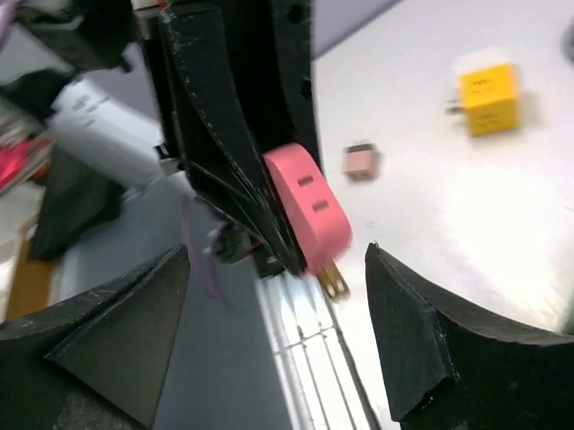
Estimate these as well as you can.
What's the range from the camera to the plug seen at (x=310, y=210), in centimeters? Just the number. 16.3
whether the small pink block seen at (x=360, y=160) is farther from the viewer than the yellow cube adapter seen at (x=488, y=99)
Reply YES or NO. YES
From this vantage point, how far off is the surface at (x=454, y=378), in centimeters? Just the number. 6.8
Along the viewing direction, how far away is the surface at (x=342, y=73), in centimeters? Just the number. 69.4
